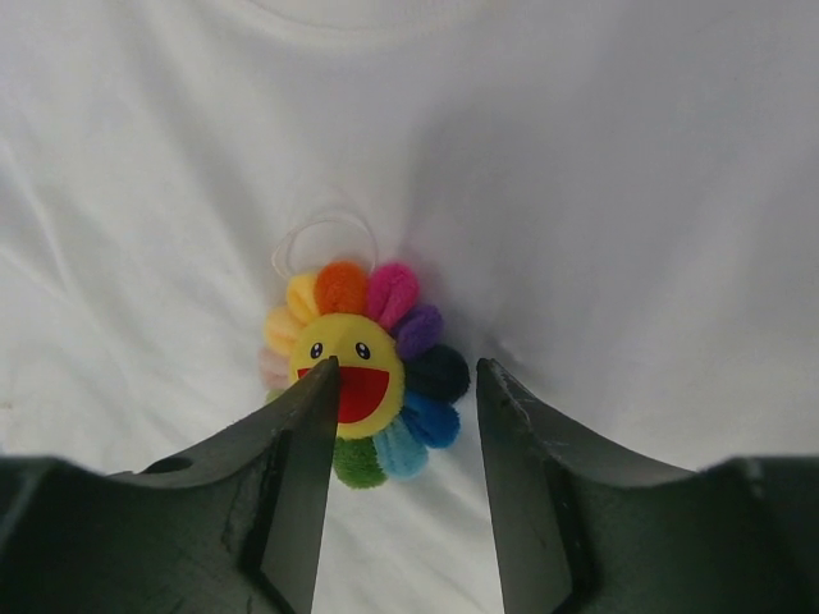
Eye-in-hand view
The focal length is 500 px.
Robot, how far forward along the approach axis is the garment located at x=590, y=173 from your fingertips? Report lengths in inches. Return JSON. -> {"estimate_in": 0.9}
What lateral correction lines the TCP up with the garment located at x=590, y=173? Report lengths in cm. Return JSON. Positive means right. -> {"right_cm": 4.6}
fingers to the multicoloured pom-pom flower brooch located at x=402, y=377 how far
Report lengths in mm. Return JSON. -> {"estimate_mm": 3}
